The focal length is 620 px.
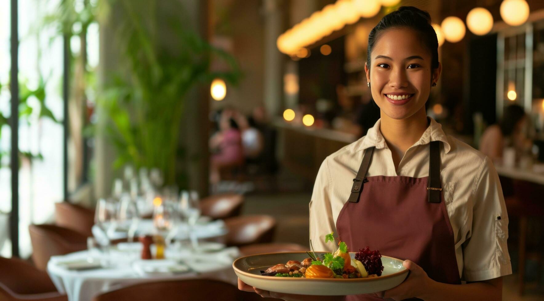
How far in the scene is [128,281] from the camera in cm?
315

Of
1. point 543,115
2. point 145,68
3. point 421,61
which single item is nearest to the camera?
point 421,61

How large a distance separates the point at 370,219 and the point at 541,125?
25.7 feet

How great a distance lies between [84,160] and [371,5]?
14.4 feet

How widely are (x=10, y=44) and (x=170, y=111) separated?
2.22 meters

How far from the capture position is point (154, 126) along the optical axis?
6578 mm

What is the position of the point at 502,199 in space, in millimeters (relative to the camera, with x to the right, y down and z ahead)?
(522, 110, 1403)

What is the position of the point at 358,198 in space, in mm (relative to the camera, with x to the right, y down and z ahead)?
(205, 115, 1477)

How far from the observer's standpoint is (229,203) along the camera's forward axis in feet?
18.9

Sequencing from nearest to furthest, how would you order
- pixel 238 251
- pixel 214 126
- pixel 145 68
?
pixel 238 251, pixel 145 68, pixel 214 126

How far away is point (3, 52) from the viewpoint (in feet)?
15.1

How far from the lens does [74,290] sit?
126 inches

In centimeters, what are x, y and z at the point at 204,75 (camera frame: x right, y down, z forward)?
(-73, -81, 671)

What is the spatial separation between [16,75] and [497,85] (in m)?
7.86

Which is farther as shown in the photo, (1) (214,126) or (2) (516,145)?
(1) (214,126)

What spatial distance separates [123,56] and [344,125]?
23.2 feet

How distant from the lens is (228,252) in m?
3.71

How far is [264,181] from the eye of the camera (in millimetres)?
12938

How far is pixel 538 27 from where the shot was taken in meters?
8.49

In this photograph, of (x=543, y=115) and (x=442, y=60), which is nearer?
(x=543, y=115)

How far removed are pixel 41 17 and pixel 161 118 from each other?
1.78 metres

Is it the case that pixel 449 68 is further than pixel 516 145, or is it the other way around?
pixel 449 68

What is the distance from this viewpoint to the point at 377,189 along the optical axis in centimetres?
147
